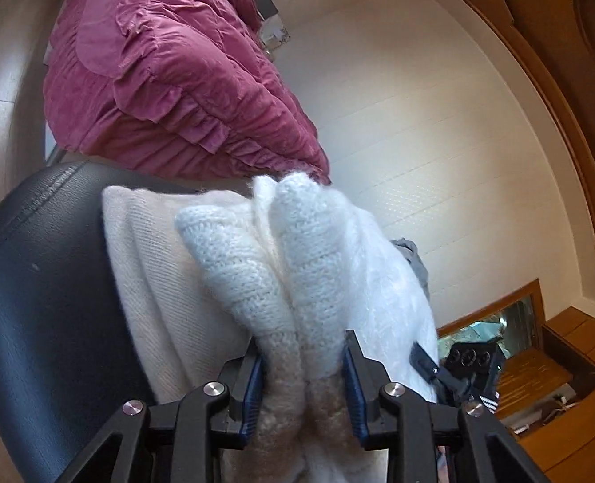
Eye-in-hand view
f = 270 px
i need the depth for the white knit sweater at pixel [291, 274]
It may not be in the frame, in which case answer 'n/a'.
3.9 inches
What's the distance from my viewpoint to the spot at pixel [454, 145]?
84.8 inches
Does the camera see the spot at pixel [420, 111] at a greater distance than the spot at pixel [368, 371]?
yes
